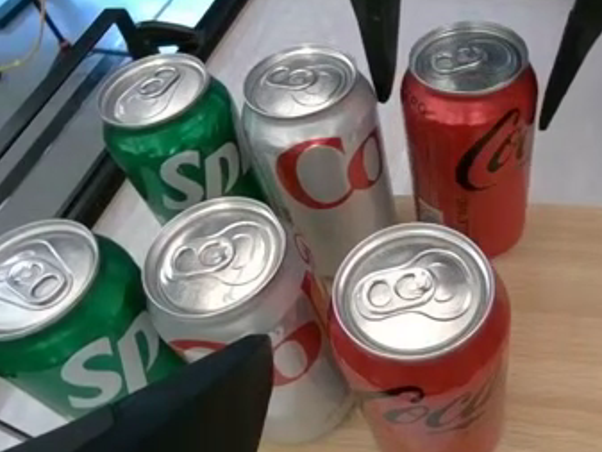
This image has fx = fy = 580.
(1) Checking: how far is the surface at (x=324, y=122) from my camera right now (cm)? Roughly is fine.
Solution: about 27 cm
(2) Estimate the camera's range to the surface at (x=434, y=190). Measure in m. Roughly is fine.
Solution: about 0.30 m
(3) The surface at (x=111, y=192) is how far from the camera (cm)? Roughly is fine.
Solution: about 53 cm
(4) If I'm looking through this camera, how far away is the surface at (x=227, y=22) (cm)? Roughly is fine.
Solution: about 68 cm
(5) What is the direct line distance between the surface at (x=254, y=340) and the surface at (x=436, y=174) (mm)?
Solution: about 201 mm
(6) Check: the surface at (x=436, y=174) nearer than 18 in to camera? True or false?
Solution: true
